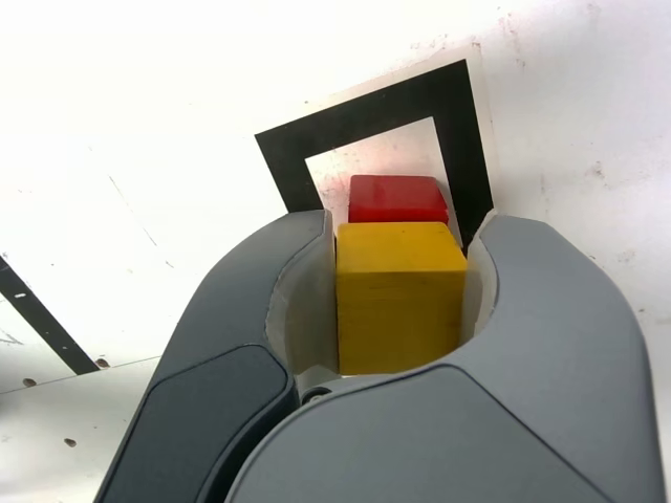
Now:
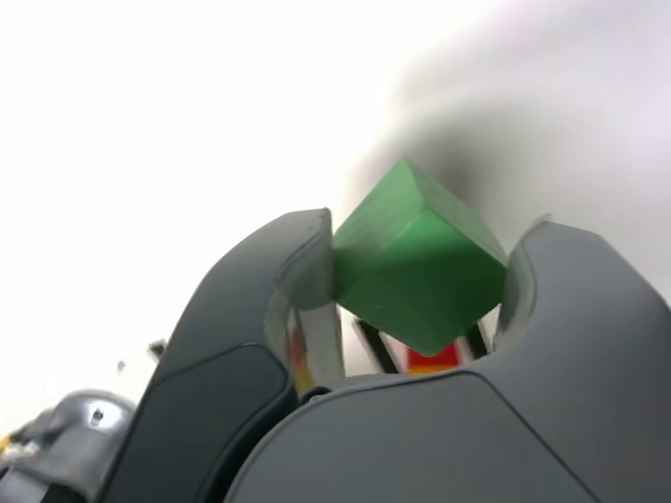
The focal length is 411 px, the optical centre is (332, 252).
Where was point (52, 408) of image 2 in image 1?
out of view
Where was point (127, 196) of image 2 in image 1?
out of view
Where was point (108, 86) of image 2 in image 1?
out of view
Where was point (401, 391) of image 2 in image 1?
on the gripper
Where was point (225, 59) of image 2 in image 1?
out of view
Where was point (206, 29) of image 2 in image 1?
out of view
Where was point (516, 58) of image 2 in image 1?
out of view
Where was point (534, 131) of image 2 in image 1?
out of view
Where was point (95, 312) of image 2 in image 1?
out of view
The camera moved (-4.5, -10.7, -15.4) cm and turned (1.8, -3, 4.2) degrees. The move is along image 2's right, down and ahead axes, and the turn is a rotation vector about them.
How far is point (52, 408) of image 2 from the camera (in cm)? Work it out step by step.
Match in image 1: out of view, so can't triangulate
Depth by eye ≈ 42.7 cm
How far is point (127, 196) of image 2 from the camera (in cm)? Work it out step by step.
Match in image 1: out of view, so can't triangulate
Depth by eye ≈ 30.6 cm
